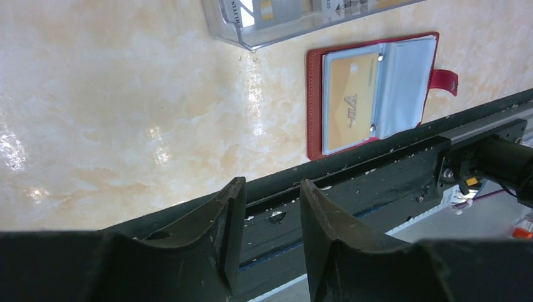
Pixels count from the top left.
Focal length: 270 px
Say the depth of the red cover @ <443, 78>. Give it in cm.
29.0 centimetres.
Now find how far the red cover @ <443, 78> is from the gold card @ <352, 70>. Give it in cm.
12.4 centimetres.
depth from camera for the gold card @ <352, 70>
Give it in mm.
241 millimetres.
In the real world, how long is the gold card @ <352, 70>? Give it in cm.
8.5 centimetres.
